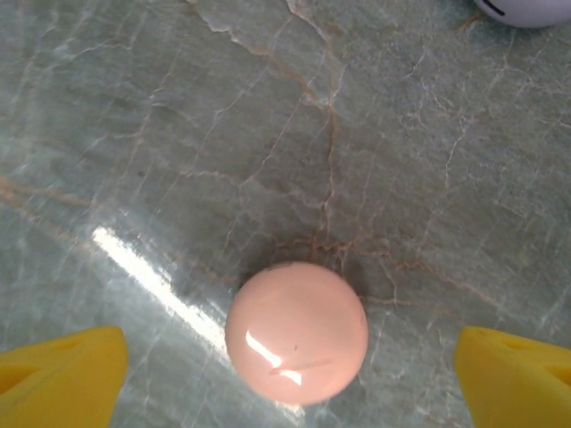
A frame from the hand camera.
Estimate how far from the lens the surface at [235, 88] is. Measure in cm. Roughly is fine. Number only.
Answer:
12
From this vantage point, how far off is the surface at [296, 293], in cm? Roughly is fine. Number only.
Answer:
11
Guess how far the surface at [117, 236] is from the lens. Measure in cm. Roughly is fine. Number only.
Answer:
13
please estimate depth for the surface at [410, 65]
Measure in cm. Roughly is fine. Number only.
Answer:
12
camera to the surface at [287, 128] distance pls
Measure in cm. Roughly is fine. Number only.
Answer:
12
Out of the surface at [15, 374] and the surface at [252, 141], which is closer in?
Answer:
surface at [15, 374]
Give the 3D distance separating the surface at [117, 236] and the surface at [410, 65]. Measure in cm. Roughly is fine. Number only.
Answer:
12
